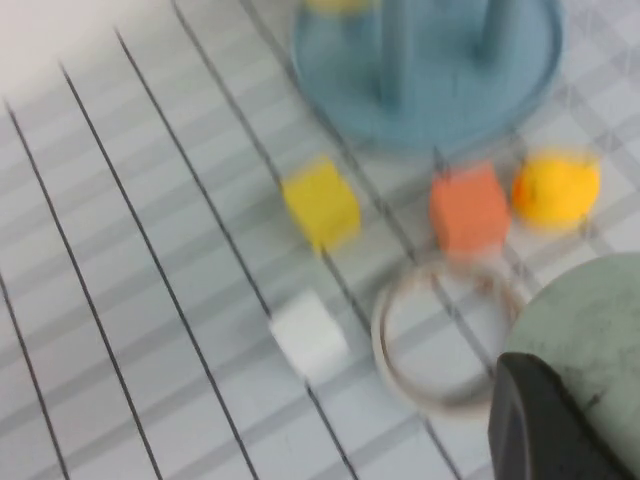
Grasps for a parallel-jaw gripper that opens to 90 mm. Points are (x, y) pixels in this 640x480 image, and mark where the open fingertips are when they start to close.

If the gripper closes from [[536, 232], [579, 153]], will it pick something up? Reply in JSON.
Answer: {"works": true}

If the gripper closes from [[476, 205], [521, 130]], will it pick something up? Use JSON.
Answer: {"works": false, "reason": "slips"}

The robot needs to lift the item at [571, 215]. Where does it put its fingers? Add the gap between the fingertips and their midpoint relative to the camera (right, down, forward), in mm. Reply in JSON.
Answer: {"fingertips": [[531, 156], [574, 242]], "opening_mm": 63, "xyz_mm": [141, -29, 376]}

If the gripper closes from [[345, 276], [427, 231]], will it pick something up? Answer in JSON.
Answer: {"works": false, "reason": "misses"}

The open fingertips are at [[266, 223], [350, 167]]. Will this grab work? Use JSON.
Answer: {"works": true}

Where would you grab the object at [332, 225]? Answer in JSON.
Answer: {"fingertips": [[283, 237], [362, 192]]}

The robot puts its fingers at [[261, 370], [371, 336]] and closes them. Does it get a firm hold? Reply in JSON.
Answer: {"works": true}

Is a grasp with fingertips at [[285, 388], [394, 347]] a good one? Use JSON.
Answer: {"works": false, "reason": "blocked"}

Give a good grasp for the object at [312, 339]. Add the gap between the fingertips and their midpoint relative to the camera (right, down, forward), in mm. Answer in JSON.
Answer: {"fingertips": [[270, 366], [348, 315]], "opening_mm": 55, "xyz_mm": [-7, 57, 362]}

